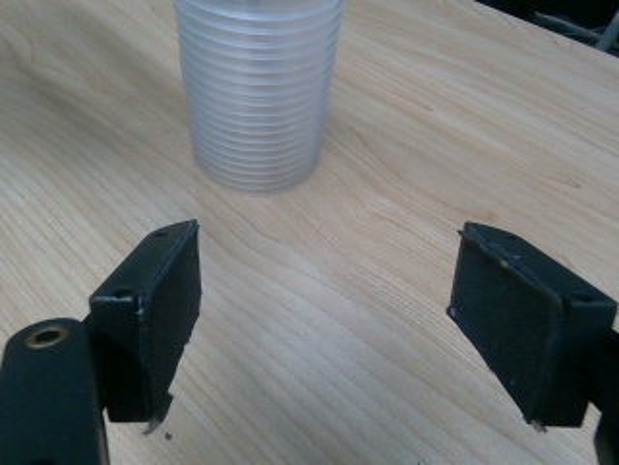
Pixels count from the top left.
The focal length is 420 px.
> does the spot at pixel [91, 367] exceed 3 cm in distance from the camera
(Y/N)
Y
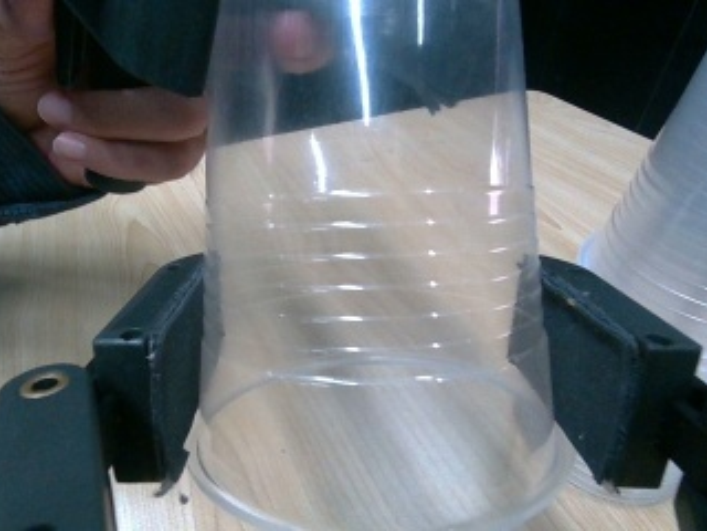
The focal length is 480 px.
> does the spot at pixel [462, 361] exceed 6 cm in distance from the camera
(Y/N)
Y
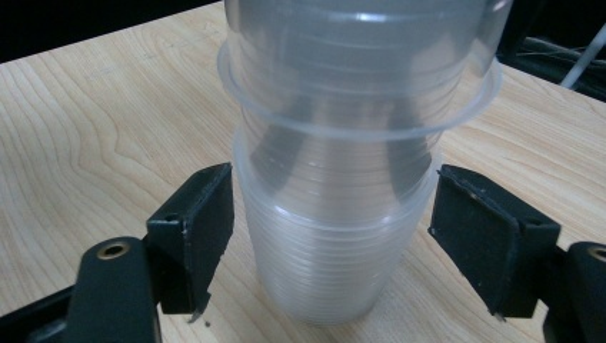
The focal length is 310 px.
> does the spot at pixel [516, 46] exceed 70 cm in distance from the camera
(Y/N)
Y
